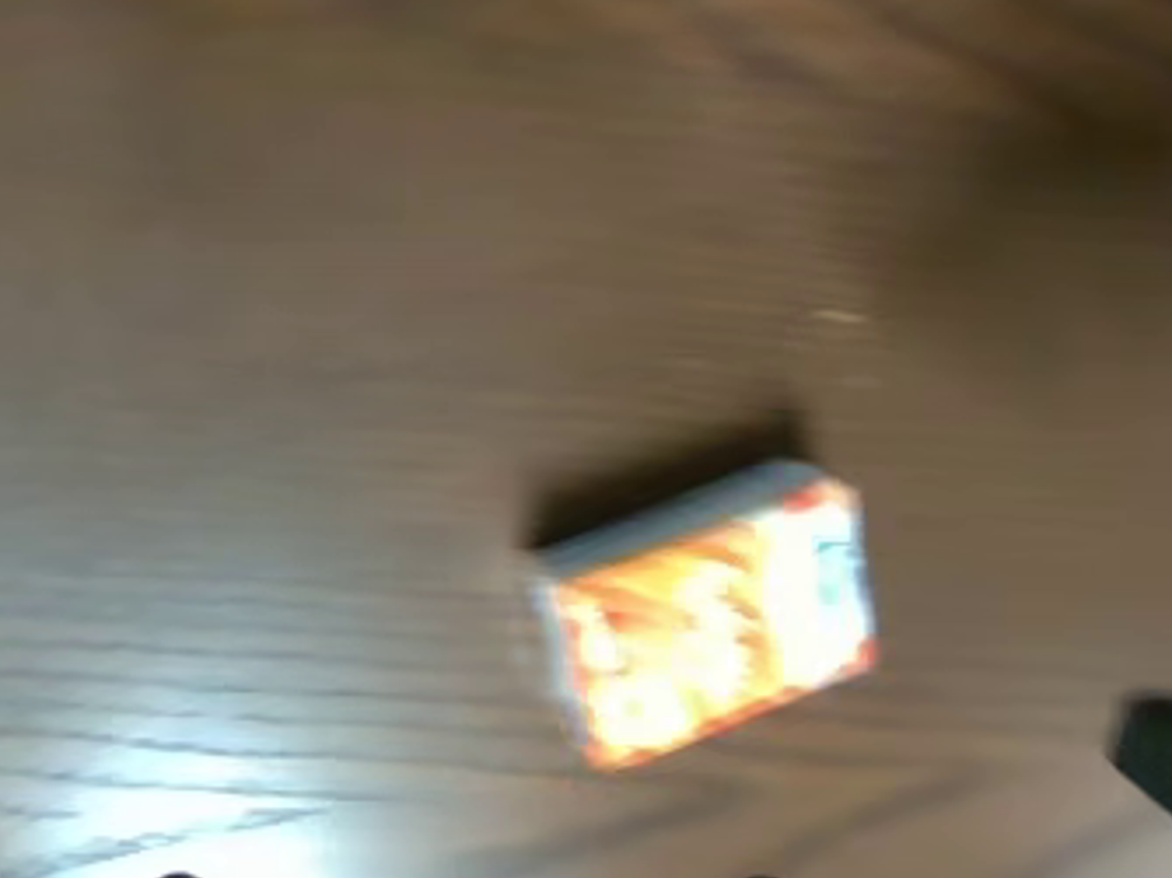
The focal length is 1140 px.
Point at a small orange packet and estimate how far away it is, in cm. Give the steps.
Location: (708, 617)
Edges: (553, 672), (859, 552)
Apparent size = √((859 - 553)² + (672 - 552)²) = 329 px
Real size ≈ 8.0 cm
Distance from the camera = focal length × real size / apparent size = 1140 × 8.0 / 329 = 27.7 cm
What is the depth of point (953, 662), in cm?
32.2
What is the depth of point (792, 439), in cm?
29.0
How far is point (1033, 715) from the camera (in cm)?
33.4
